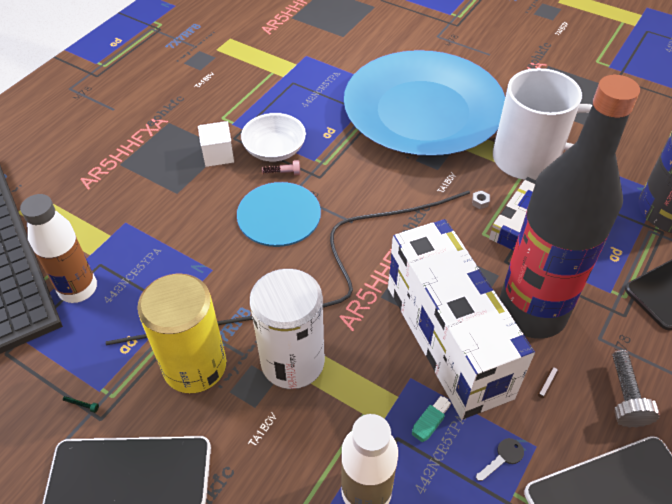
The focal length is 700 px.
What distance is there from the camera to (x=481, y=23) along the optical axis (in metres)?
1.106

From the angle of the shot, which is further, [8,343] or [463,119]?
[463,119]

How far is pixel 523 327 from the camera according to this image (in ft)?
2.413

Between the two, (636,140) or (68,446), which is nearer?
(68,446)

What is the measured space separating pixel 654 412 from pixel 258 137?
576 millimetres

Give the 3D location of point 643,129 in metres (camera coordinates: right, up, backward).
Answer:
(0.416, 0.166, -0.948)

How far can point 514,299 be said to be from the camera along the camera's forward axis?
71.8cm

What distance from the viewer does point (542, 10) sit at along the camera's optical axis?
1.127 m

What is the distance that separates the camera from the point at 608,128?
0.545 m

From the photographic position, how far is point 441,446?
0.668m

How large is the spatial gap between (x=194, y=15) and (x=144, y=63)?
0.459 ft

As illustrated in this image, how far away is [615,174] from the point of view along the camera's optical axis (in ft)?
1.919

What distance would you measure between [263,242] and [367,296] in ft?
0.468

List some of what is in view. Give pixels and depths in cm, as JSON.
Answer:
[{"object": "nut", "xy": [482, 197], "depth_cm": 86.6}, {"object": "coaster", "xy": [278, 214], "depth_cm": 84.9}]

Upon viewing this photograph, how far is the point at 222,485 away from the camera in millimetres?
645

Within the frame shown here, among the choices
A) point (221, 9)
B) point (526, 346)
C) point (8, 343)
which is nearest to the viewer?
point (526, 346)

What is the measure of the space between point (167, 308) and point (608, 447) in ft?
1.428

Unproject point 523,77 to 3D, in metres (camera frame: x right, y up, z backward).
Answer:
(0.231, 0.215, -0.861)
